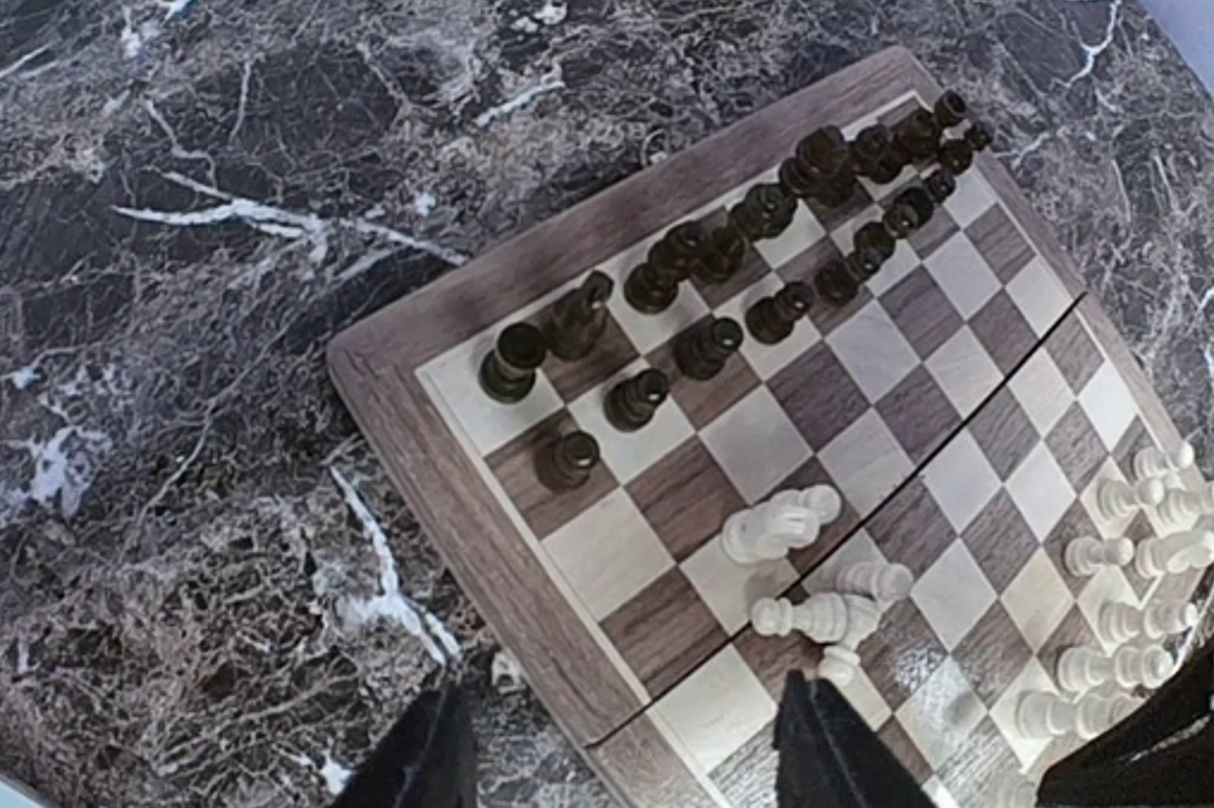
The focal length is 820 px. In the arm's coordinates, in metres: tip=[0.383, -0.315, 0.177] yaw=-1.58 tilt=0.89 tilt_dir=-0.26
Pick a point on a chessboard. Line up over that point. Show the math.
Chessboard: at (971, 393)
Spot straight below the gripper: (475, 675)
Error right in the image ≈ 0.179 m
Error up in the image ≈ 0.095 m
Image right, in the arm's axes = (cos(yaw), sin(yaw)) = (cos(-1.58), sin(-1.58)) = (-0.009, -1.000)
Image up, in the arm's axes = (-sin(yaw), cos(yaw)) = (1.000, -0.009)
Move = error right · image right + error up · image up = 0.179 · (-0.009, -1.000) + 0.095 · (1.000, -0.009) = (0.093, -0.180) m
Goal = tip + move = (0.383, -0.315) + (0.093, -0.180) = (0.476, -0.495) m
Distance to move = √(0.093² + (-0.180)²) = 0.203 m
Lined up before moving (within 0.02 m)? 0.203 ≥ 0.02, so no
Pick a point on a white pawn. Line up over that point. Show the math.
White pawn: at (1088, 553)
Spot straight below the gripper: (475, 675)
Error right in the image ≈ 0.233 m
Error up in the image ≈ 0.028 m
Image right, in the arm's axes = (cos(yaw), sin(yaw)) = (cos(-1.58), sin(-1.58)) = (-0.009, -1.000)
Image up, in the arm's axes = (-sin(yaw), cos(yaw)) = (1.000, -0.009)
Move = error right · image right + error up · image up = 0.233 · (-0.009, -1.000) + 0.028 · (1.000, -0.009) = (0.026, -0.233) m
Goal = tip + move = (0.383, -0.315) + (0.026, -0.233) = (0.409, -0.548) m
Distance to move = √(0.026² + (-0.233)²) = 0.234 m
Lined up before moving (within 0.02 m)? 0.234 ≥ 0.02, so no
